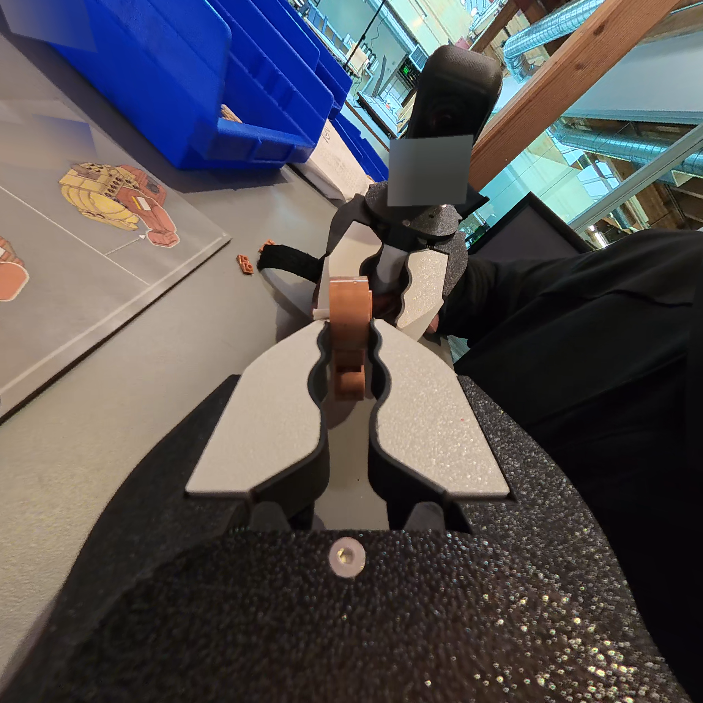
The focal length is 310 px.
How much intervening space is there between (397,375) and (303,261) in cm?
18.7

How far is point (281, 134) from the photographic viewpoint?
1.017ft

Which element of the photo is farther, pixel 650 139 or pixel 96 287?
pixel 650 139

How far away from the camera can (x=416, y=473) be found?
6.6 cm

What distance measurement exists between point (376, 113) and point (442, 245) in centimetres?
469.6

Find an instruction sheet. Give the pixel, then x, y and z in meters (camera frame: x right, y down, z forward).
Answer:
[85, 241], at (-0.134, -0.056, 0.155)

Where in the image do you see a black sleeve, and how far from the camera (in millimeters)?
(539, 300), 355 millimeters

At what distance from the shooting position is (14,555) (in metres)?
0.09

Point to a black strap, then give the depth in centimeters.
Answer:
[290,260], 25.6 centimeters

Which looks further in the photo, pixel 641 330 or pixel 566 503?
pixel 641 330

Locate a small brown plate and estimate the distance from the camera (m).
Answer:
(245,264), 0.232 m

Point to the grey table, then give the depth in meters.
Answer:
[105, 438], 0.118 meters

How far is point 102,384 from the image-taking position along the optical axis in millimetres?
128

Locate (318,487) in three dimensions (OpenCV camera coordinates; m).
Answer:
(-0.008, 0.033, 0.075)

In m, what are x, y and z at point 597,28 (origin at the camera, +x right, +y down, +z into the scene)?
(0.949, -1.242, 1.166)

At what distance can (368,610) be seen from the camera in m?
0.04

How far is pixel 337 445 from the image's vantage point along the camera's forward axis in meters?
0.20

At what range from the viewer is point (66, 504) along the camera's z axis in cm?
10.2

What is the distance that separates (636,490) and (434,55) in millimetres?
288

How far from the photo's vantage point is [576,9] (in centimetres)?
296.0

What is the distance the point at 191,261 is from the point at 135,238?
0.101 feet

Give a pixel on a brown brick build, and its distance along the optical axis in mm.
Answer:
[349,316], 123 mm

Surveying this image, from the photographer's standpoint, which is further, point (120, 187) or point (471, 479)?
point (120, 187)
